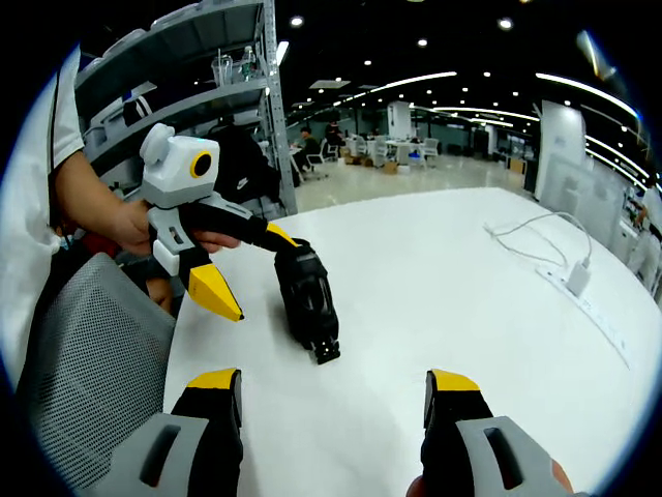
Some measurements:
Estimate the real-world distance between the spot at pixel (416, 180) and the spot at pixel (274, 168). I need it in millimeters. That's roughly 2790mm.
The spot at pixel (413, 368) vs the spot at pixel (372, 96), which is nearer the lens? The spot at pixel (413, 368) is nearer the lens.
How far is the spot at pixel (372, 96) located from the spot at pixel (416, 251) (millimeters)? I get 5560mm.
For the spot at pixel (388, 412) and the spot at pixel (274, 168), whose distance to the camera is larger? That would be the spot at pixel (274, 168).
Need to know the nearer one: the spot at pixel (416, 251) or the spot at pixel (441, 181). The spot at pixel (416, 251) is in front.
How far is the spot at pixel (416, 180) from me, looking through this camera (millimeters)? Depth: 3058mm.
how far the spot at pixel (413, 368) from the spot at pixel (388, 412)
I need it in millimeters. The distance is about 50mm.
